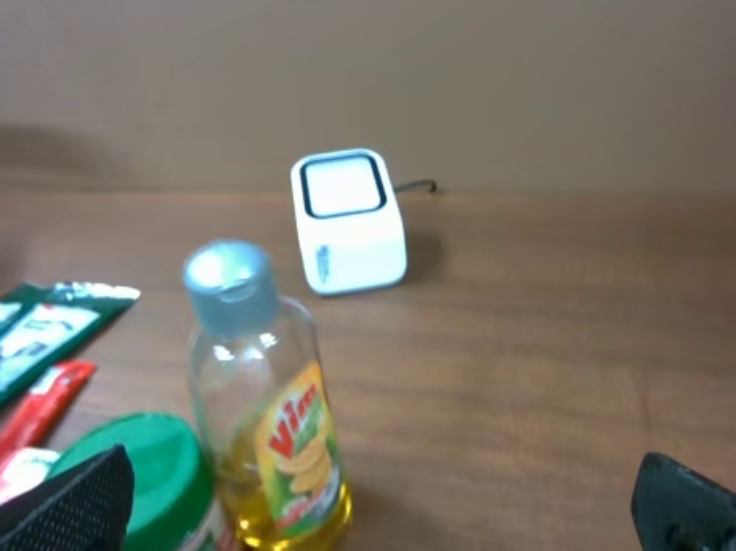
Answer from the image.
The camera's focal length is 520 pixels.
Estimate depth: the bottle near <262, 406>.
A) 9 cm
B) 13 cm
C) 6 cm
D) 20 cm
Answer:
D
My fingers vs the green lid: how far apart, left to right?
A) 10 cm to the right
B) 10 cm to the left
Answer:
B
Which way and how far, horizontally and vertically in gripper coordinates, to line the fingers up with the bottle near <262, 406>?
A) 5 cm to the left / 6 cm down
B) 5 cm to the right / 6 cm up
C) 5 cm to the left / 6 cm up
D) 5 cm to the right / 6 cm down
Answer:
A
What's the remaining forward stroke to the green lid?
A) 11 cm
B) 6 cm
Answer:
A
